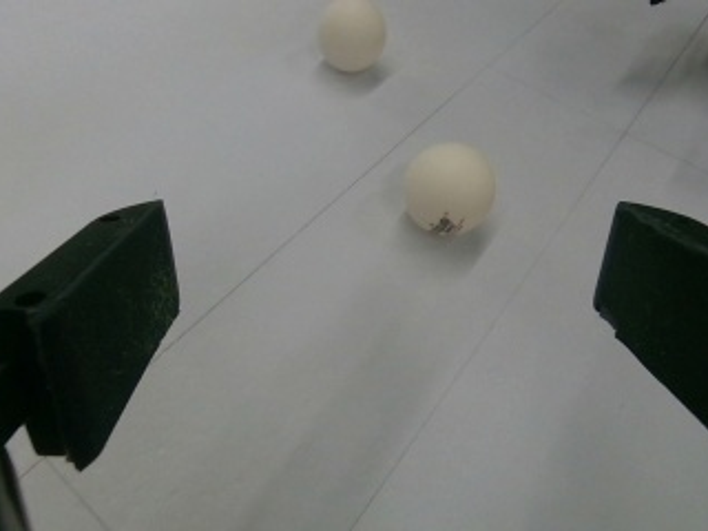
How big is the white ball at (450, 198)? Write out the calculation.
True size ≈ 3.7 cm
Opposite edges: (450, 144), (450, 233)
Size in the image = 233 - 144 = 89 px
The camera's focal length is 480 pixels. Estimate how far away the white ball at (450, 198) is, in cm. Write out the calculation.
Distance = focal length × true size / size in the image = 480 × 3.7 / 89 = 20.0 cm
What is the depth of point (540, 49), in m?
0.323
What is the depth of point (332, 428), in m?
0.168
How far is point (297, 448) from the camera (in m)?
0.163
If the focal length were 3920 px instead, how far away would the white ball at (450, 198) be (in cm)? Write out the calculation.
Distance = focal length × true size / size in the image = 3920 × 3.7 / 89 = 163.0 cm
